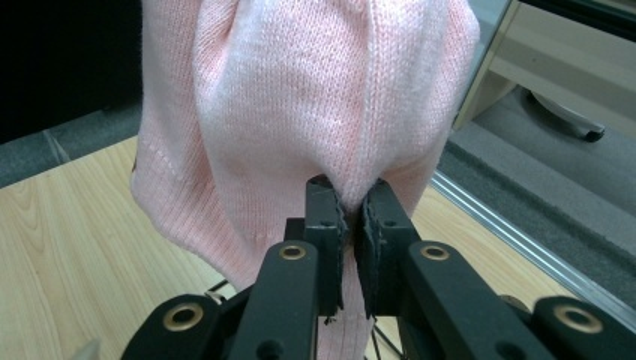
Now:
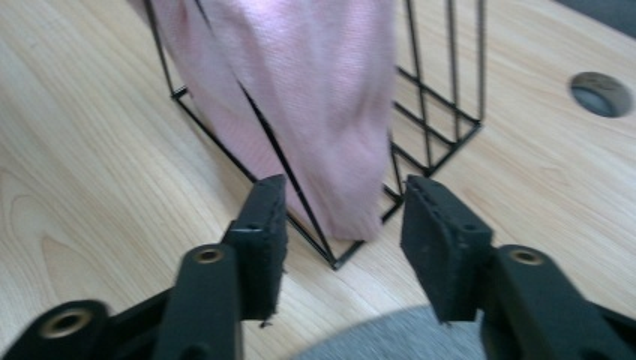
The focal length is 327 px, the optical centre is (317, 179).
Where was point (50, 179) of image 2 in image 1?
out of view
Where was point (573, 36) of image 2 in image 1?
[496, 261]
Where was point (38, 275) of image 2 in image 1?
out of view
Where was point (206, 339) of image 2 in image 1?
on the gripper
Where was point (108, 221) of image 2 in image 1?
out of view
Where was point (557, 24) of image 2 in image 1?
[486, 249]
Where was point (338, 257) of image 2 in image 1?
out of view
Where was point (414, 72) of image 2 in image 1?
hidden
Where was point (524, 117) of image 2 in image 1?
hidden
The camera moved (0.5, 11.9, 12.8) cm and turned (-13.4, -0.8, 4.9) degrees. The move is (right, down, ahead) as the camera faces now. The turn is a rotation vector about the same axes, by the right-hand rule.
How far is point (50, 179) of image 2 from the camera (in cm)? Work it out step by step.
Match in image 1: out of view, so can't triangulate
Depth: about 23.2 cm
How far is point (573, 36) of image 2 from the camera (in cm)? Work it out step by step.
Match in image 1: (496, 261)
Lens distortion: small
Corrected for the turn = (496, 261) rotated by (13.4, 0.8, -4.9) degrees = (500, 168)
Disparity in y = 168 - 36 = 132 px
Pixels from centre = 168 - 179 = -11 px
Depth = (focal length * move down - pixels from centre * move ahead) / disparity = (327 * 11.9 - (-11) * 12.8) / 132 = (3891.3 - (-140.8)) / 132 = 4032.1 / 132 = 30.5 cm
